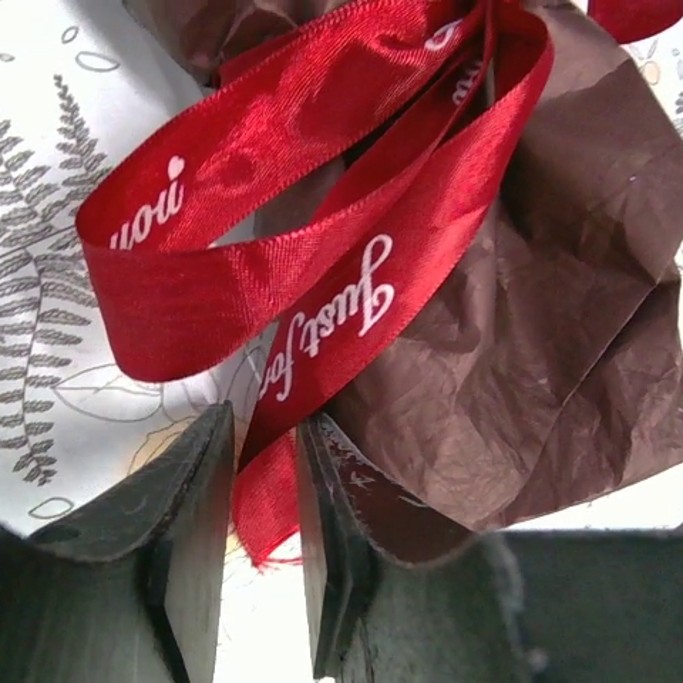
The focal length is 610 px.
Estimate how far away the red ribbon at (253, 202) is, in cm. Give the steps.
Actual span ≈ 6.0 cm
Edges: (149, 139), (423, 305)
Span in pixels = √((423 - 149)² + (305 - 139)²) = 320 px
Distance = focal length × actual span / span in pixels = 610 × 6.0 / 320 = 11.4 cm
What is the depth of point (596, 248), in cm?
13.7
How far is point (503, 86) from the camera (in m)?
0.112
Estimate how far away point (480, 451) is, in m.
0.143
